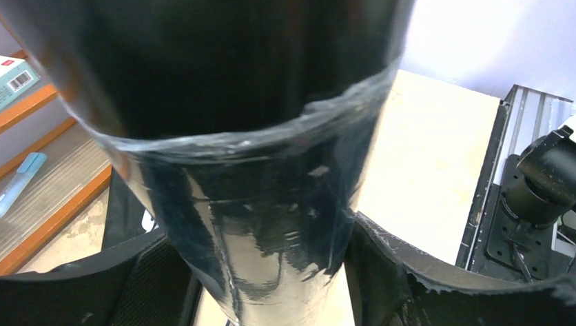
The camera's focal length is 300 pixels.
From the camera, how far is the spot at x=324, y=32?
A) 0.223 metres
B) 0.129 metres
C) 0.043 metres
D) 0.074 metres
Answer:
C
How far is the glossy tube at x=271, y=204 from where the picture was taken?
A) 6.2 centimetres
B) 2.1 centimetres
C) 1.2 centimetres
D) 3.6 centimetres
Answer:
A
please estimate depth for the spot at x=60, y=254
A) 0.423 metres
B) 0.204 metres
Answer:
A
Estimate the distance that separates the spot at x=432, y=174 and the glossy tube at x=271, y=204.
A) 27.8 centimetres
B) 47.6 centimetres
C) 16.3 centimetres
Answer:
B
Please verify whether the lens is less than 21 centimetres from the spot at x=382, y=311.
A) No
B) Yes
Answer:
B
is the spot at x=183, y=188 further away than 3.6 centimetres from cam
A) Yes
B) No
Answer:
A
